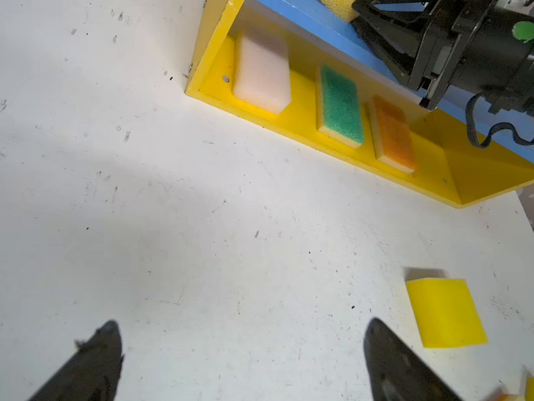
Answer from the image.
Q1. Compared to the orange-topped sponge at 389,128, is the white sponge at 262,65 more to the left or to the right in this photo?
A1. Left

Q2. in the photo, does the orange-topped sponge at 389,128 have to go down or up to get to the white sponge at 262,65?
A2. Up

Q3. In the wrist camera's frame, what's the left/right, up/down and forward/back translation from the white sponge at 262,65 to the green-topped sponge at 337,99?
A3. Right 0.113 m, then down 0.028 m, then forward 0.058 m

